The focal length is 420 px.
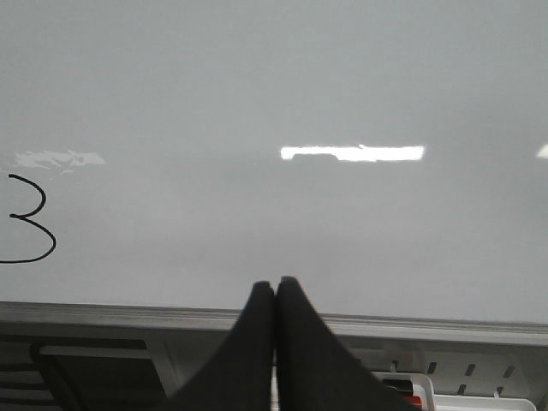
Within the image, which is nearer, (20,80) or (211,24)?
(211,24)

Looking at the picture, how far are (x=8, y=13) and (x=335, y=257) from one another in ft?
1.126

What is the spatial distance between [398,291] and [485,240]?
0.080m

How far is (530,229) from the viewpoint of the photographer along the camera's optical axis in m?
0.335

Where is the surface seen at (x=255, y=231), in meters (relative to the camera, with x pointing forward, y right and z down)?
(0.358, -0.019, 0.030)

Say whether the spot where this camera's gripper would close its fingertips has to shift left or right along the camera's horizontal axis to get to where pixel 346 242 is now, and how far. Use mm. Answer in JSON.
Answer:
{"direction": "right", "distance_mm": 57}

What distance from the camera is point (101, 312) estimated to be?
380 mm

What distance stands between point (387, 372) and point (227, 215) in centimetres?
26.4

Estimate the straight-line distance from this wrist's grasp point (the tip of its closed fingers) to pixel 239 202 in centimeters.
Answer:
24.2

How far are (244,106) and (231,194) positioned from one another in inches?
2.92

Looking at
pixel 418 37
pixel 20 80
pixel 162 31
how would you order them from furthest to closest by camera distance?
1. pixel 20 80
2. pixel 162 31
3. pixel 418 37

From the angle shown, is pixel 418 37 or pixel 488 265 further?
pixel 488 265

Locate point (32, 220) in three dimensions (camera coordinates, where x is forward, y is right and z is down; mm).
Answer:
(379, -220, 21)

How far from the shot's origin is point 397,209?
13.48 inches

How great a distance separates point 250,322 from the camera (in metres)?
0.089

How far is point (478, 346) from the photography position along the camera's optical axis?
13.84 inches

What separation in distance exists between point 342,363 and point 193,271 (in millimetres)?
308

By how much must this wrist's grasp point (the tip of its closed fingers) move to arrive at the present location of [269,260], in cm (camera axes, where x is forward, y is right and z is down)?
(24.3, -0.8, 2.3)

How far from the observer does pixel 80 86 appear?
356mm

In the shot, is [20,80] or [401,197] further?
[20,80]

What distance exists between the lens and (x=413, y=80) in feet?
1.056

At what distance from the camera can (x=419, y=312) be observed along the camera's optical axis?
35.5 centimetres

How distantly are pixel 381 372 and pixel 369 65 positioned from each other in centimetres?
32.9

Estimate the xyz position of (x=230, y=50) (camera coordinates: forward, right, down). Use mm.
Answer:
(335, -37, -116)

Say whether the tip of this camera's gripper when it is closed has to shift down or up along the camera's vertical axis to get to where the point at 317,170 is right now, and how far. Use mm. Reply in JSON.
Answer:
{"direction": "up", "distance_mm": 53}

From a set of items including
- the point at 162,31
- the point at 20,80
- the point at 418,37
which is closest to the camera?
the point at 418,37

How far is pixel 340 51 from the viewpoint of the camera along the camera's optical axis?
32.4 cm
